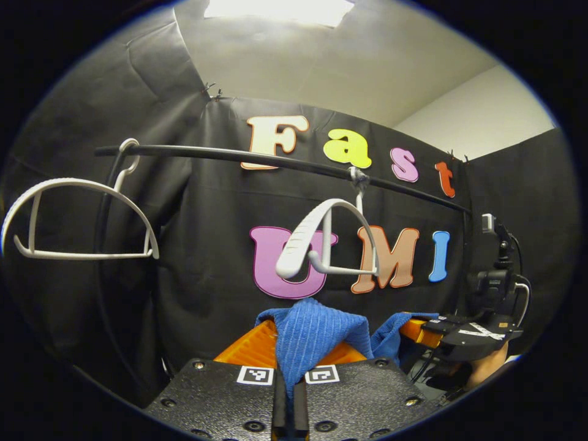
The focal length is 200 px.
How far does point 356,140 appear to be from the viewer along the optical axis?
31.52 inches

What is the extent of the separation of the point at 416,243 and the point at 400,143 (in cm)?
61.0

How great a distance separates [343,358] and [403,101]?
229.8cm

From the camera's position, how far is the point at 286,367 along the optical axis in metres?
0.068

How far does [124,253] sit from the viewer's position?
0.366 meters

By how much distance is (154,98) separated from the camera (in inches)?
13.76

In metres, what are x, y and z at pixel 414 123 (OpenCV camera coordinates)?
(1.325, -1.202, 1.581)

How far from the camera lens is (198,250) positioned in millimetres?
601

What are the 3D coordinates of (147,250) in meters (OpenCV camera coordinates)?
(-0.276, 0.064, 0.289)

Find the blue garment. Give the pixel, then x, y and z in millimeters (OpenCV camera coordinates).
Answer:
[313, 334], at (11, 71, 91)

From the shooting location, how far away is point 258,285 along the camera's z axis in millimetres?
624

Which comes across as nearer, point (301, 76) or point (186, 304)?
point (186, 304)

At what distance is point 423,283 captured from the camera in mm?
727

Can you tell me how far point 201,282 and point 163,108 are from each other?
2.201 ft

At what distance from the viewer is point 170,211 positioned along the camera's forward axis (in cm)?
57.1

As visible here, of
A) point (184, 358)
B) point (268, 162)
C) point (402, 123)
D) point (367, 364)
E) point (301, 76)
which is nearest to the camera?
point (367, 364)

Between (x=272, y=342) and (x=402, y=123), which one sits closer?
(x=272, y=342)

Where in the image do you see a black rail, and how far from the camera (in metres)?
(239, 154), 0.232 metres

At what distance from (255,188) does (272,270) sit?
331 mm
